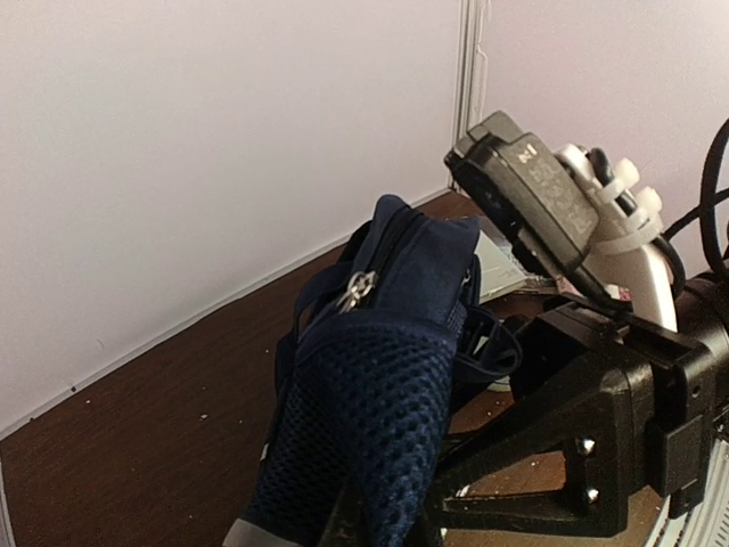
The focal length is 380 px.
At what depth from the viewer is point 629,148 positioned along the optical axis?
1.977 feet

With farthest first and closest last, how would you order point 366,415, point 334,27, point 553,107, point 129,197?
point 553,107
point 334,27
point 129,197
point 366,415

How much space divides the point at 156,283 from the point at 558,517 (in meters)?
0.606

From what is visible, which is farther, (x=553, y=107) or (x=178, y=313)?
(x=553, y=107)

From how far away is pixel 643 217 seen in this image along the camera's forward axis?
0.302ft

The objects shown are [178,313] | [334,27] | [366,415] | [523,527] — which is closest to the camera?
[366,415]

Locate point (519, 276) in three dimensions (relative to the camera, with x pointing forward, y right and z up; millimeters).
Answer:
(612, 244, 16)

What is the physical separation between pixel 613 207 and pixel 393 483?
95mm

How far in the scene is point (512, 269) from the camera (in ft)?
2.053

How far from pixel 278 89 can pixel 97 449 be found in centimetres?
59.6

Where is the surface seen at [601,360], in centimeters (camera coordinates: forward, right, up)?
(9.8, 6.7, -2.2)

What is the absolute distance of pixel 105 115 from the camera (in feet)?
1.223

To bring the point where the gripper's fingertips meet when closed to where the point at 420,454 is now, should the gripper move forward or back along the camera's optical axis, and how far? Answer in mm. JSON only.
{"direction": "back", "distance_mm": 20}

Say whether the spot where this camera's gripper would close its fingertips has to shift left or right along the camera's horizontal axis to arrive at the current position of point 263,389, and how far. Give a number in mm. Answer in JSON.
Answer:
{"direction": "left", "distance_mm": 154}

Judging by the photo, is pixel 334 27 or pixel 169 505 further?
pixel 334 27

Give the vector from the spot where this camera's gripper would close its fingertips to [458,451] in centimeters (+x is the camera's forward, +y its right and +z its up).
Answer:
(1.7, 2.5, 0.2)

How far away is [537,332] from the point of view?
0.147 metres

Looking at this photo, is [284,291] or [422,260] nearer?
[422,260]

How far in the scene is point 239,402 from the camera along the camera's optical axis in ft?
1.592

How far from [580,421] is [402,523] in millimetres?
59

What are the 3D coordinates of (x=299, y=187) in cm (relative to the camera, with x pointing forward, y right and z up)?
(65.5, -13.3, 17.4)

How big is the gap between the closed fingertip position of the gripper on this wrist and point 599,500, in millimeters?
72

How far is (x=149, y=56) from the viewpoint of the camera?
37.4 cm

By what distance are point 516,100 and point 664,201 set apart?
38.4cm

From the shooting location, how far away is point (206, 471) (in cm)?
40.5

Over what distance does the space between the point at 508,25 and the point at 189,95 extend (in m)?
0.652

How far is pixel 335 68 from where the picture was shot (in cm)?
57.6
